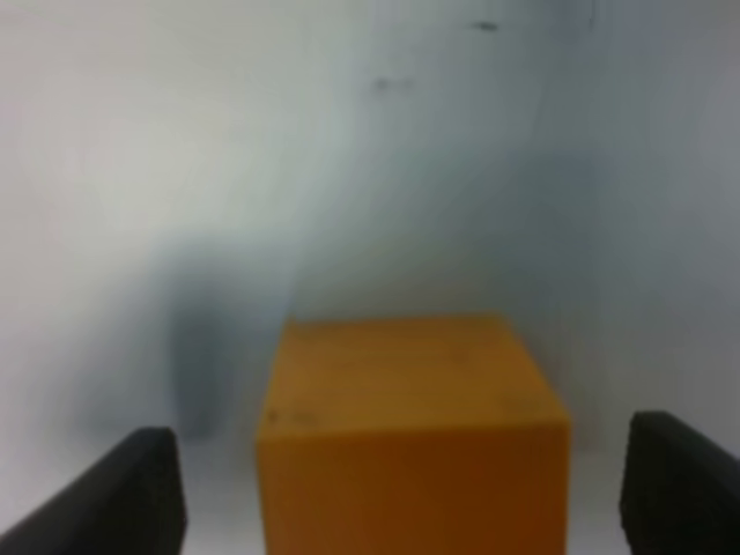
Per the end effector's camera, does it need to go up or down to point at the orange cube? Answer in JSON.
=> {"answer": "up"}
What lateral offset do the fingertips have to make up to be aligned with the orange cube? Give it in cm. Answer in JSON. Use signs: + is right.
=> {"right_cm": 0.2}
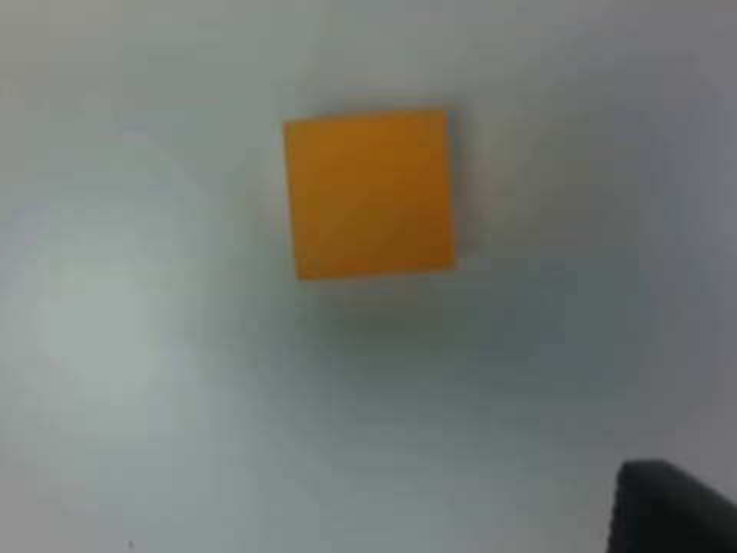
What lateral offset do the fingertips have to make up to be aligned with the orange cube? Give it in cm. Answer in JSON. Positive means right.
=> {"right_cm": 3.3}
